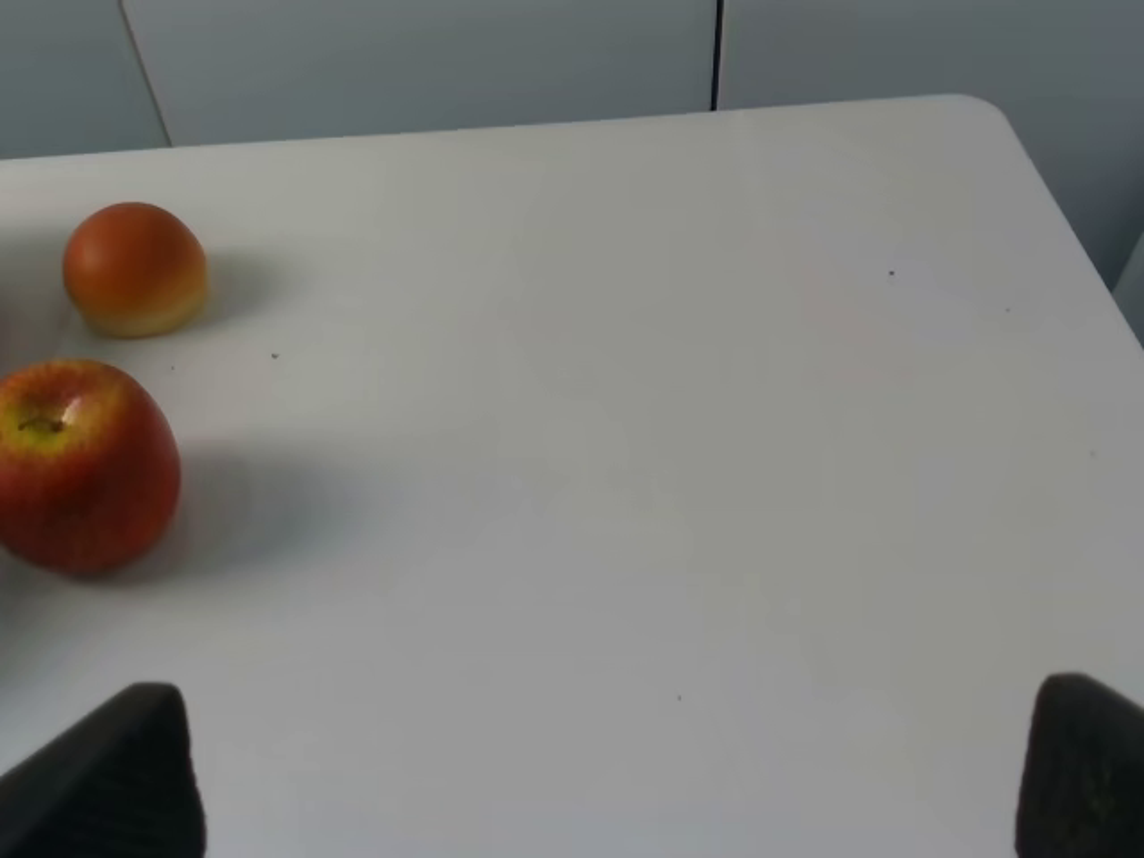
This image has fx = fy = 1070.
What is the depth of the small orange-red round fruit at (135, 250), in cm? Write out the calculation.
Actual size ≈ 6.6 cm
Edges: (135, 202), (135, 336)
Size in the image = 336 − 202 = 134 px
Depth = focal length × actual size / size in the image = 1070 × 6.6 / 134 = 52.7 cm
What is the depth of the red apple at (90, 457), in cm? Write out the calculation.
Actual size ≈ 8.6 cm
Edges: (90, 360), (90, 574)
Size in the image = 574 − 360 = 214 px
Depth = focal length × actual size / size in the image = 1070 × 8.6 / 214 = 43.0 cm
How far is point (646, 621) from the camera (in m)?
0.43
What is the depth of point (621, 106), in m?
0.77
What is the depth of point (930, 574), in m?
0.44
